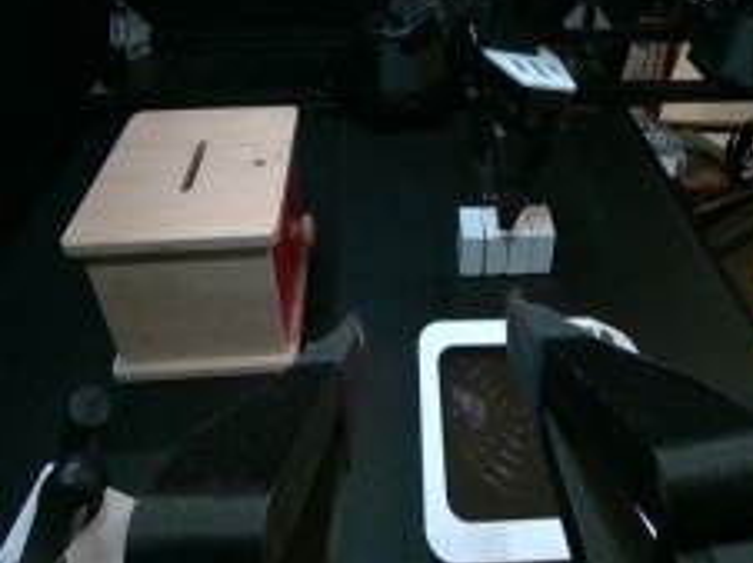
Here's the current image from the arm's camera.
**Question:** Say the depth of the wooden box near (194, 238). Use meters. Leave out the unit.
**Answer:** 0.369

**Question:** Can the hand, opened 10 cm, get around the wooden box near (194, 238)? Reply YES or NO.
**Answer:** NO.

